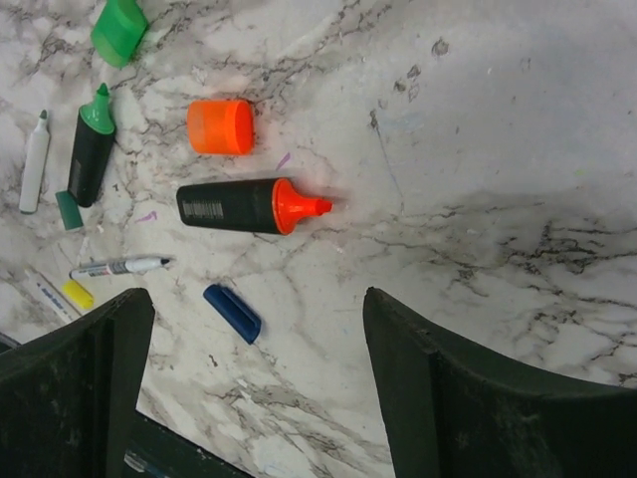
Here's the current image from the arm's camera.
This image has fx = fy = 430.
<question>If an outpainting tool extended the scene outward past the orange cap at (220, 121), away from the small green cap at (120, 27), which border would grow, right or left?</question>
<answer>right</answer>
<question>If a waterline drawn on the image rose steadily from its bottom edge, which of the small green cap at (120, 27) or the orange cap at (220, 121) would it reach first?</question>
<answer>the orange cap</answer>
<question>From the camera's view, which way should the small green cap at (120, 27) not be slid if it is meant to get closer to the orange cap at (220, 121) sideways: left or right?</question>
<answer>left</answer>
